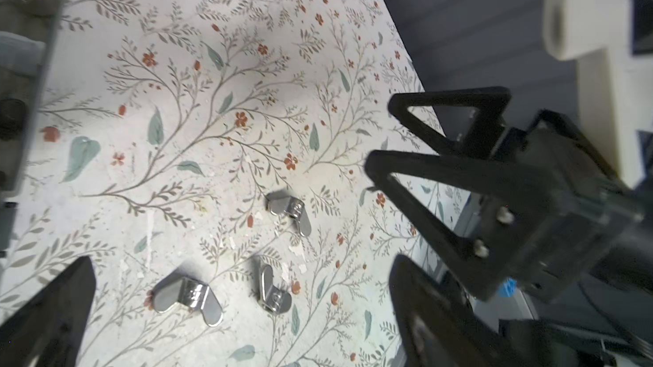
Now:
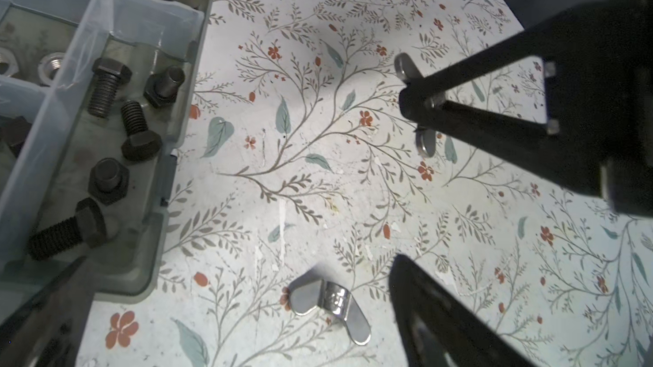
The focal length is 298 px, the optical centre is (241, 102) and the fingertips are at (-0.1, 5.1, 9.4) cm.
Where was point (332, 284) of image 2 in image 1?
[191, 281]
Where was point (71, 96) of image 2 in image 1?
out of view
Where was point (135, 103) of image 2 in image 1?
out of view
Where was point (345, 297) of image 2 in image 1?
[201, 291]
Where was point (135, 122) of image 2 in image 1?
out of view
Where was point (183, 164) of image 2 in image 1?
[37, 194]
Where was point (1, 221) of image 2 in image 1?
out of view
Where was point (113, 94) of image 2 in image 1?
out of view
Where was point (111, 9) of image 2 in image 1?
out of view
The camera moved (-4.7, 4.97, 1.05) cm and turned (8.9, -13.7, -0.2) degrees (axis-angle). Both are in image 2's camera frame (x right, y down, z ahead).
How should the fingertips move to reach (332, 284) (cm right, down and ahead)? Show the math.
Match in image 1: (191, 281)
Lens distortion: small
With the camera's turn undone = (191, 281) rotated by (-8.9, 13.7, 0.2) degrees = (261, 348)
Parallax in x = 261 - 332 = -71 px
Pixels from centre = 261 - 241 = 20 px
Depth = (focal length * move right - pixels from centre * move ahead) / parallax = (298 * (-4.7) - 20 * 1.05) / (-71) = (-1400.6 - 21) / (-71) = -1421.6 / (-71) = 20.0 cm
Right of the camera ~ 6.1 cm
Down from the camera ~ 11.4 cm
From the fingertips = (right, down, depth) - fingertips = (6.1, 11.4, 20.0) - (-0.1, 5.1, 9.4) = (6.2, 6.3, 10.6) cm
Would closing now pinch that exact spot? no
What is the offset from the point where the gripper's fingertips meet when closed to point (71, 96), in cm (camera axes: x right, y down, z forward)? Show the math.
Match in image 1: out of view, so can't triangulate
Depth ~ 16.8 cm
Right of the camera = (x - centre x) * depth / focal length = (71 - 241) * 16.8 / 298 = -9.6 cm
Down from the camera = (y - centre y) * depth / focal length = (96 - 102) * 16.8 / 298 = -0.3 cm
From the fingertips = (right, down, depth) - fingertips = (-9.6, -0.3, 16.8) - (-0.1, 5.1, 9.4) = (-9.5, -5.4, 7.4) cm
Would closing now pinch that exact spot? no
